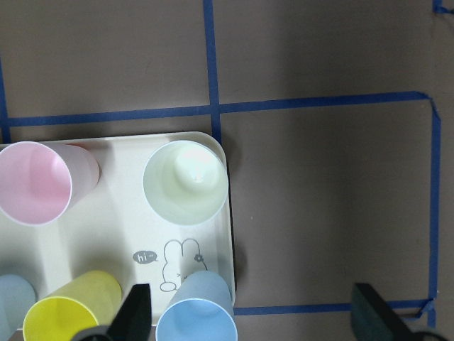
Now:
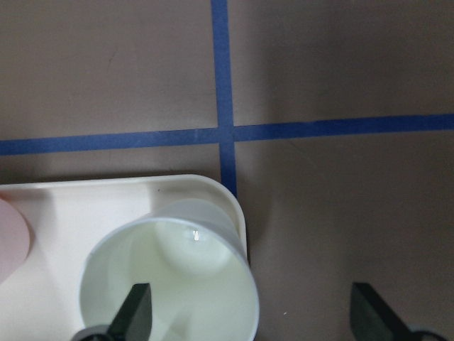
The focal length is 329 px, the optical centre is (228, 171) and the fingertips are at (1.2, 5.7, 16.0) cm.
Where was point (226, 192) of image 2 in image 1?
[215, 142]
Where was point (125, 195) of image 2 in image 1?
[156, 144]
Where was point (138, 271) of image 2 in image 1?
[165, 185]
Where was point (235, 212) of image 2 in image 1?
[220, 153]
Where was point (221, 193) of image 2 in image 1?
[212, 142]
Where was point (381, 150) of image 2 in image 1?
[305, 117]
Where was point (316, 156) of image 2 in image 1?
[267, 121]
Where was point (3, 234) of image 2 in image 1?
[83, 169]
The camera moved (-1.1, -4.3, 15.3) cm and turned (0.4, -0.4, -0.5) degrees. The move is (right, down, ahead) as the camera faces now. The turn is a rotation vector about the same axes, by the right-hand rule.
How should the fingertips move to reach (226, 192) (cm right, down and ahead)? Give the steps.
In image 1: (215, 142)
Lens distortion: small
With the camera's turn undone = (215, 142) rotated by (-0.4, 0.4, 0.5) degrees = (218, 144)
Parallax in y = 144 − 192 = -48 px
Pixels from centre = 144 − 171 = -27 px
Depth = (focal length × move down − pixels from centre × move ahead) / parallax = (329 × (-4.3) − (-27) × 15.3) / (-48) = (-1414.7 − (-413.1)) / (-48) = -1001.6 / (-48) = 20.9 cm
Right of the camera = (x − centre x) × depth / focal length = (226 − 228) × 20.9 / 329 = -0.1 cm
Down from the camera = (y − centre y) × depth / focal length = (192 − 171) × 20.9 / 329 = 1.3 cm
From the fingertips = (right, down, depth) − fingertips = (-0.1, 1.3, 20.9) − (1.2, 5.7, 16.0) = (-1.3, -4.4, 4.9) cm
Is that point where the fingertips would close? no
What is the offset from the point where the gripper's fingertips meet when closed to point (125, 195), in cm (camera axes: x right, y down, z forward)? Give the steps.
In image 1: (156, 144)
Lens distortion: small
With the camera's turn undone = (156, 144) rotated by (-0.4, 0.4, 0.5) degrees = (159, 146)
Parallax in y = 146 − 195 = -49 px
Pixels from centre = 146 − 171 = -25 px
Depth = (focal length × move down − pixels from centre × move ahead) / parallax = (329 × (-4.3) − (-25) × 15.3) / (-49) = (-1414.7 − (-382.5)) / (-49) = -1032.2 / (-49) = 21.1 cm
Right of the camera = (x − centre x) × depth / focal length = (125 − 228) × 21.1 / 329 = -6.6 cm
Down from the camera = (y − centre y) × depth / focal length = (195 − 171) × 21.1 / 329 = 1.5 cm
From the fingertips = (right, down, depth) − fingertips = (-6.6, 1.5, 21.1) − (1.2, 5.7, 16.0) = (-7.8, -4.2, 5.1) cm
Is that point where the fingertips would close? no
